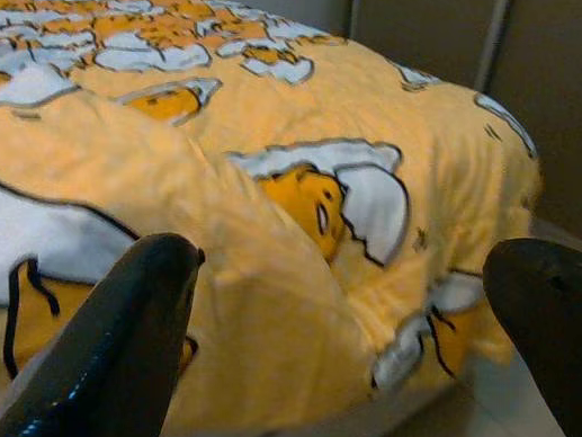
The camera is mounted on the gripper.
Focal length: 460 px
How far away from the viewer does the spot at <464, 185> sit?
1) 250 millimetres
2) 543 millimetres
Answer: 2
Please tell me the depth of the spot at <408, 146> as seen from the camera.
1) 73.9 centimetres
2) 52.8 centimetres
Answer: 2
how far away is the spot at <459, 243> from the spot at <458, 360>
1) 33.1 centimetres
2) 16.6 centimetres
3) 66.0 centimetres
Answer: 2
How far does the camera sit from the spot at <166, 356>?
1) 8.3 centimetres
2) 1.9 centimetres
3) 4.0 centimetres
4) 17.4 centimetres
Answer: 1
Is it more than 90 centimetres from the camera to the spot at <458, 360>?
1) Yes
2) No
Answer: 2
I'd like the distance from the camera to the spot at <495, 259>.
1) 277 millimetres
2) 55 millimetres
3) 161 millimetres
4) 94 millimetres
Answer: 4
